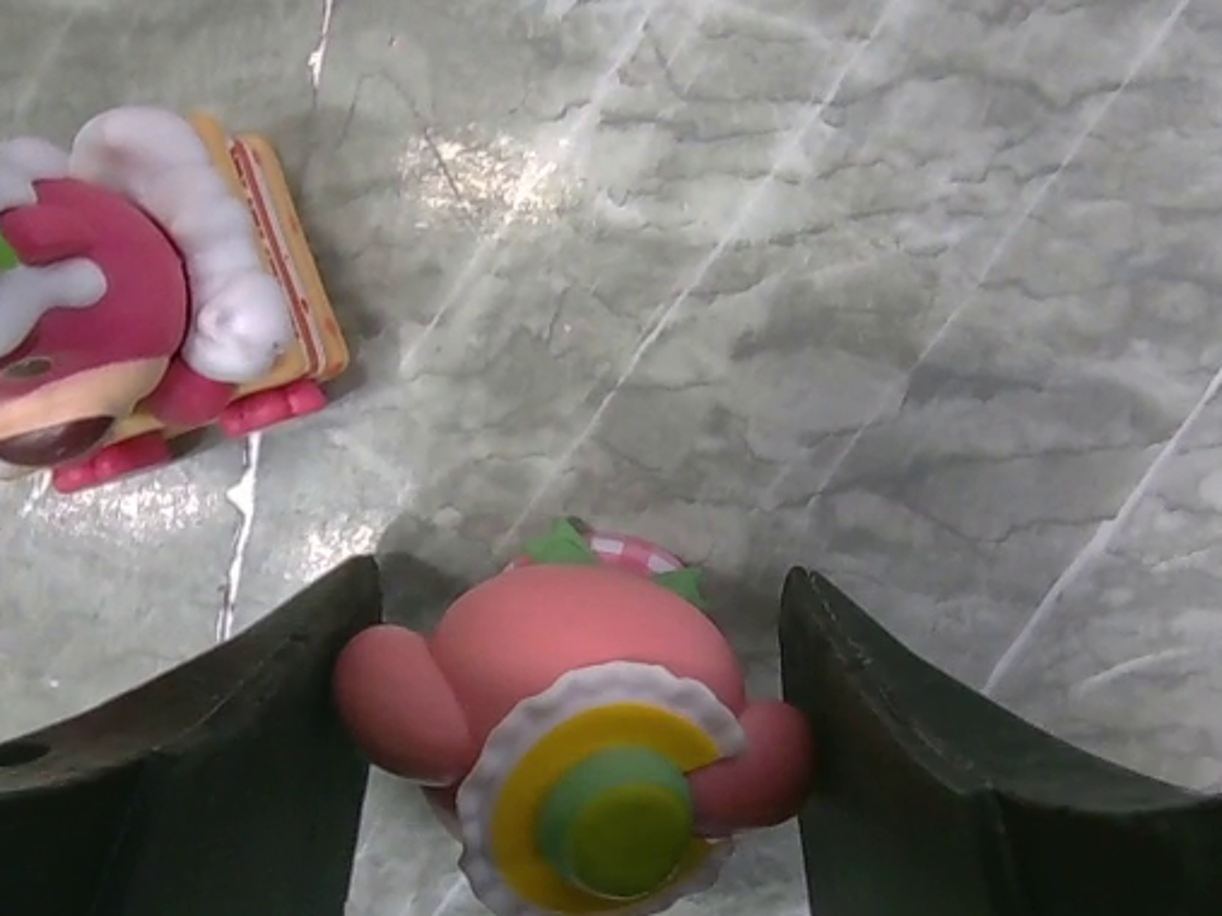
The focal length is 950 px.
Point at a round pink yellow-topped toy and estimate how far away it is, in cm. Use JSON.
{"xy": [577, 724], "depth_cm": 9.9}
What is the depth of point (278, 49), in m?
0.142
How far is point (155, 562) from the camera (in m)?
0.155
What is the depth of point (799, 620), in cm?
12.0
